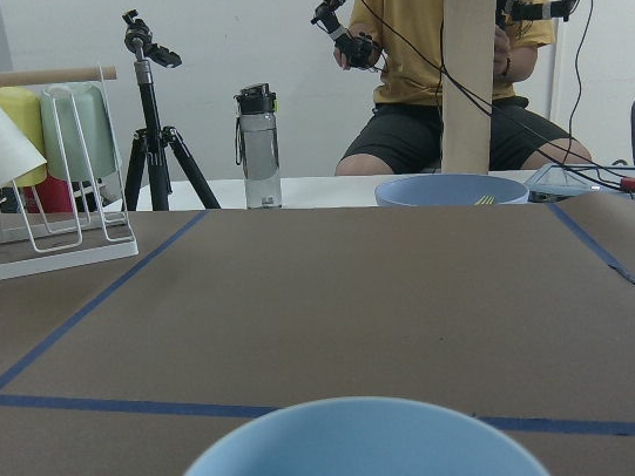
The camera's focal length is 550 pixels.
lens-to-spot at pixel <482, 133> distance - 1162 millimetres
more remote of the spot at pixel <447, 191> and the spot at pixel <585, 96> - the spot at pixel <585, 96>
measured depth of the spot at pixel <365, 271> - 459 millimetres
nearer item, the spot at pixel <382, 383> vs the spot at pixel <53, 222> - the spot at pixel <382, 383>
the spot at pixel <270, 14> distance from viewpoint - 2308 millimetres
